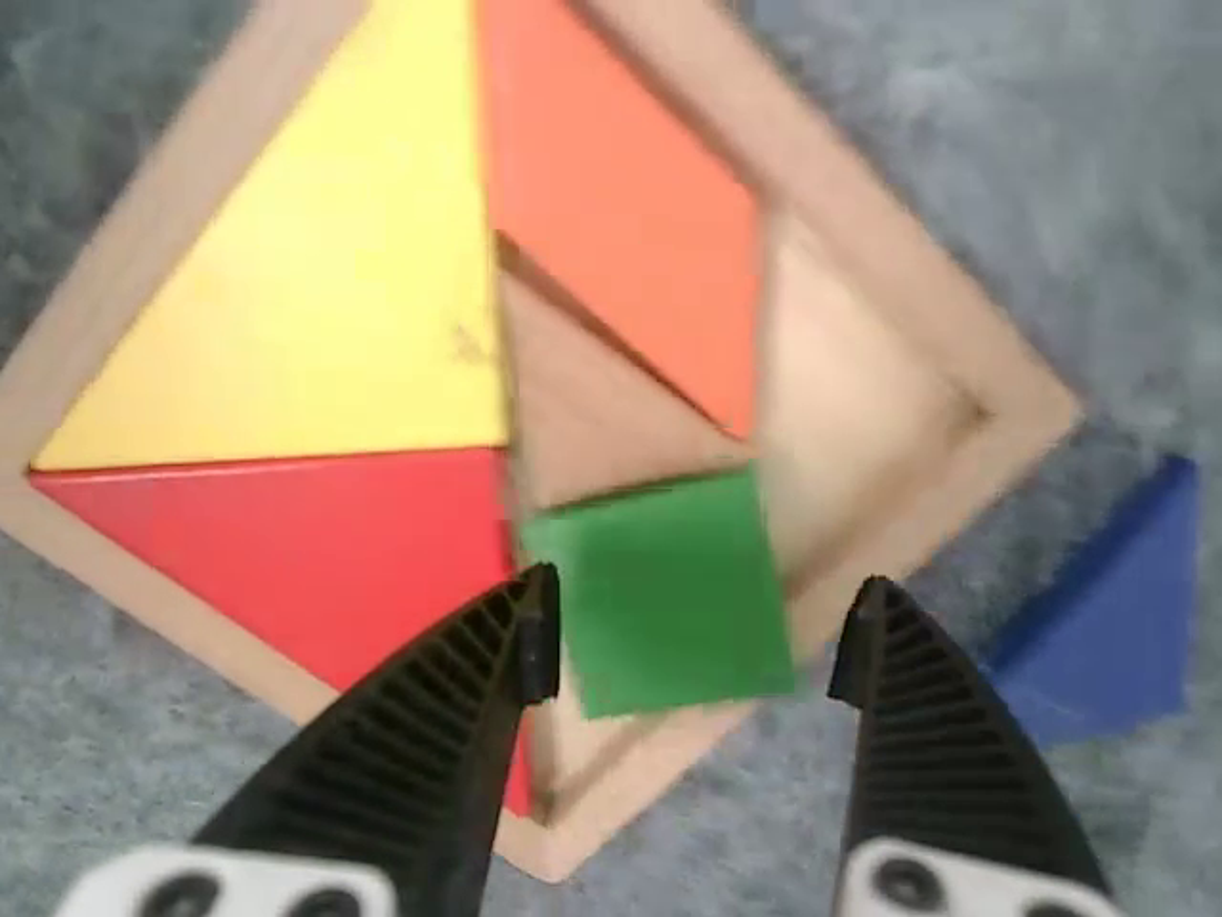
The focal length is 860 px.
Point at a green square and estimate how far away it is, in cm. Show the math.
Location: (669, 593)
Endpoints: (634, 488), (683, 706)
Size in the image = √((683 − 634)² + (706 − 488)²) = 223 px
True size ≈ 4.0 cm
Depth = focal length × true size / size in the image = 860 × 4.0 / 223 = 15.4 cm
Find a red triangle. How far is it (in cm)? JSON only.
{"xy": [289, 537], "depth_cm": 14.2}
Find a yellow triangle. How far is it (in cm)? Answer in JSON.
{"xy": [323, 323], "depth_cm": 13.1}
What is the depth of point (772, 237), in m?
0.136
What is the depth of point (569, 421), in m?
0.142
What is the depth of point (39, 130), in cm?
13.1
